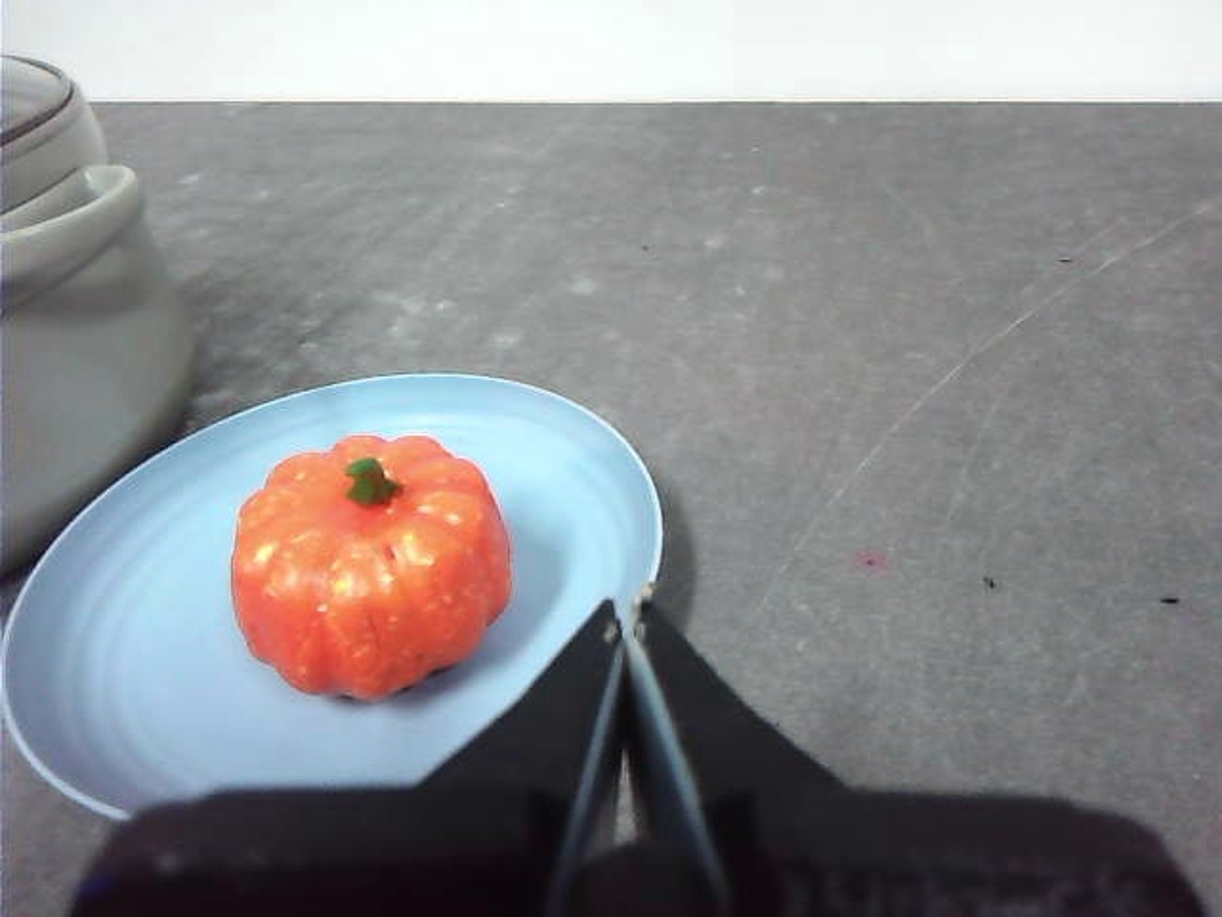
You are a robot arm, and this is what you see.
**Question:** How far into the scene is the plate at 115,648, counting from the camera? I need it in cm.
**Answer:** Maybe 27.2 centimeters.

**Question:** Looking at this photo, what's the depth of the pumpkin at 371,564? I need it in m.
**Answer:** Close to 0.226 meters.

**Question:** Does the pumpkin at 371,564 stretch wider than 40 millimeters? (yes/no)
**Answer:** yes

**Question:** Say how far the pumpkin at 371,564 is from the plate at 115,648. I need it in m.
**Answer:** Around 0.109 meters.

